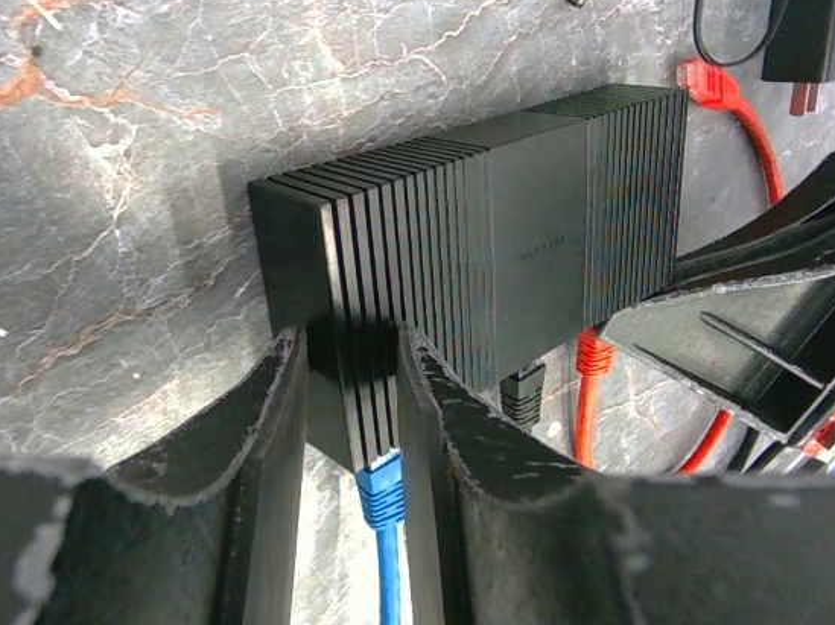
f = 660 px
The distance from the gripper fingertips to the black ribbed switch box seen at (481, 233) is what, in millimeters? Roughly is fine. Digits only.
42

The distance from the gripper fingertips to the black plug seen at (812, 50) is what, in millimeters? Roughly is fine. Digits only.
249

